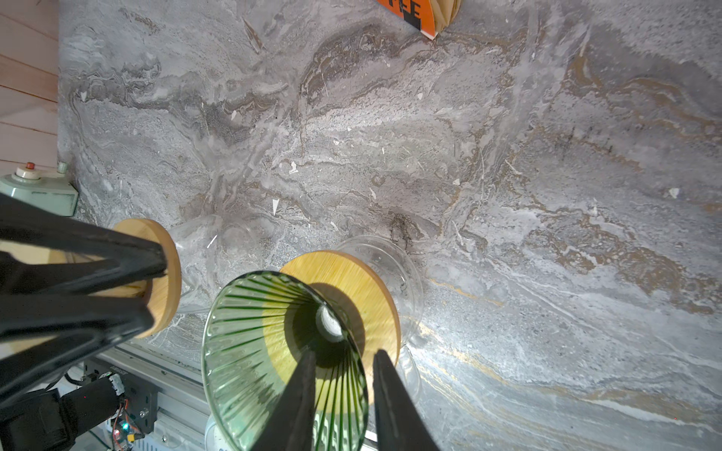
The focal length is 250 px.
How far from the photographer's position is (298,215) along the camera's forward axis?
300 mm

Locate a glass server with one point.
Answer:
(407, 274)

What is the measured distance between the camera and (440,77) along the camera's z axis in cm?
23.8

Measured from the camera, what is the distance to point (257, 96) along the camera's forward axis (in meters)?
0.321

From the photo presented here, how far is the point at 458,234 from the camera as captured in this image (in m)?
0.234

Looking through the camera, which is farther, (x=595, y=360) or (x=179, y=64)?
(x=179, y=64)

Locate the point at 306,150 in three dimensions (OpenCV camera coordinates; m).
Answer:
(-0.044, -0.076, 0.294)

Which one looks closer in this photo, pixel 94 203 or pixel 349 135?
pixel 349 135

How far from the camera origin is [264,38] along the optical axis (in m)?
0.315

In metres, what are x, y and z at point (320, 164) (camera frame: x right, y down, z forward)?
(-0.027, -0.061, 0.288)

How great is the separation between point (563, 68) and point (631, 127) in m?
0.064

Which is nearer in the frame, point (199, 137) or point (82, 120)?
point (199, 137)

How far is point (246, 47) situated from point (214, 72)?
0.197ft

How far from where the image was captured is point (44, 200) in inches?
17.59

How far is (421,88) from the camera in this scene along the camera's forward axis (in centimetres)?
24.4

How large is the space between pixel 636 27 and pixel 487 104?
10.2 centimetres

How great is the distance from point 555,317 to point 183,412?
488 mm

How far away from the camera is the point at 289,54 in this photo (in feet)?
0.988
